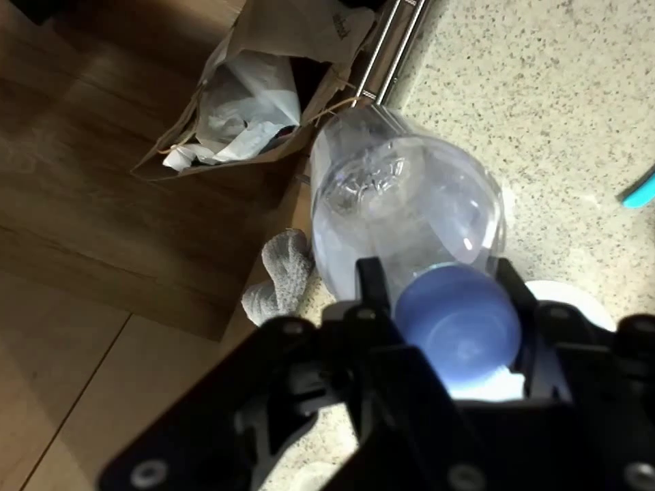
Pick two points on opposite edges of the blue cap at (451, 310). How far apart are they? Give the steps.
Physical size ≈ 3.3 cm
Edge pixels: (421, 275), (499, 367)
Apparent size = √((499 - 421)² + (367 - 275)²) = 121 px
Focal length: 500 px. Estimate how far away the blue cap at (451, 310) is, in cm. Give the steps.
Depth = focal length × physical size / apparent size = 500 × 3.3 / 121 = 13.6 cm
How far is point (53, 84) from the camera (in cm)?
112.7
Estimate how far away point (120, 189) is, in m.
1.199
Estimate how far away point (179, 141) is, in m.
0.804
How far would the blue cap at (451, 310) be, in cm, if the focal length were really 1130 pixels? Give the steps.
Depth = focal length × physical size / apparent size = 1130 × 3.3 / 121 = 30.8 cm
